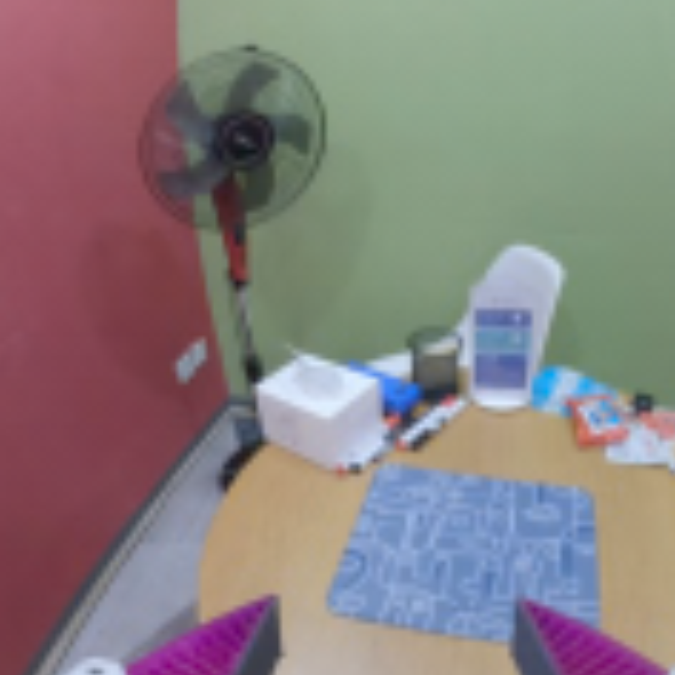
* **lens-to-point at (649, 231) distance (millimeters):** 1250
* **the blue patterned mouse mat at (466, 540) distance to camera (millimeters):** 546
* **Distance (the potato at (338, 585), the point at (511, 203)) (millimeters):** can't see any potato
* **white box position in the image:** (317, 403)
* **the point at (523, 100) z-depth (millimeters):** 1223
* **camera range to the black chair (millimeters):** not in view
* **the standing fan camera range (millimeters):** 1051
